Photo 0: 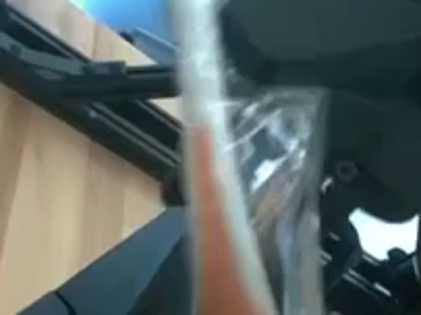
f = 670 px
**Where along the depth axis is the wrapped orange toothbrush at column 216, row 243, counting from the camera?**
Roughly 0.080 meters.

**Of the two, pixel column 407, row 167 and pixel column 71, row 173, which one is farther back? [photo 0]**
Pixel column 71, row 173 is the more distant one.

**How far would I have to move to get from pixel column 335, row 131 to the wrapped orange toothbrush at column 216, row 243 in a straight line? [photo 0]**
The distance is about 0.063 meters.

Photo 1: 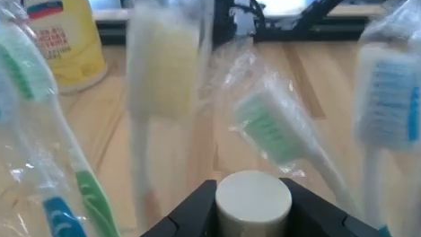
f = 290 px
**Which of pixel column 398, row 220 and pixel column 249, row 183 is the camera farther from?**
Pixel column 398, row 220 sits farther back.

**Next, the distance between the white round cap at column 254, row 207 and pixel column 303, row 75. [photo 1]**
It's about 0.374 meters.

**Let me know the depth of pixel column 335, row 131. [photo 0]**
It's about 0.136 meters away.

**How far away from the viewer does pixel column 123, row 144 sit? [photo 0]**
It's about 0.565 meters away.

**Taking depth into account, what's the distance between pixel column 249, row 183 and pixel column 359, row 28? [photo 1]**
roughly 0.512 meters

